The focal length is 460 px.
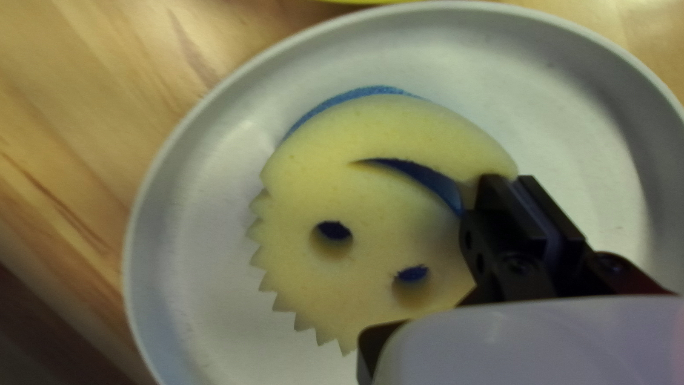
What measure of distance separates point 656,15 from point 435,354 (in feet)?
0.576

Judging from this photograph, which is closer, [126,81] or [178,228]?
[126,81]

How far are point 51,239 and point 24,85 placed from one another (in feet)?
0.232

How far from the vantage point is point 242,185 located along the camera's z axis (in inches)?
7.69

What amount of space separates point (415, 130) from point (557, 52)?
7.0 cm

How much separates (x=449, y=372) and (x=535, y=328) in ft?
0.057

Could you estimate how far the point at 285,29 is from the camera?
175 mm

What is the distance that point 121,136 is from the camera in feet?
0.617

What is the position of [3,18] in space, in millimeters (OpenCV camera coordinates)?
(-128, -66, 169)

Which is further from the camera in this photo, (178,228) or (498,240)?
(178,228)

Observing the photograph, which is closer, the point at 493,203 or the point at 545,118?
the point at 493,203

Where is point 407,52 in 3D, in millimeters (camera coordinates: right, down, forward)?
(25, -53, 177)

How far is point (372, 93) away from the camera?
0.567 feet

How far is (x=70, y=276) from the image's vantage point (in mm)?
214

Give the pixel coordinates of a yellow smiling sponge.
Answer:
(366,193)

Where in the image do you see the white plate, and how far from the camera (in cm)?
[198, 228], 20.2 cm

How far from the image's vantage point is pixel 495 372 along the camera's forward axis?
0.222ft

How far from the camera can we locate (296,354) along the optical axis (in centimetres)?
23.5

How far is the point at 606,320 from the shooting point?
0.076 metres
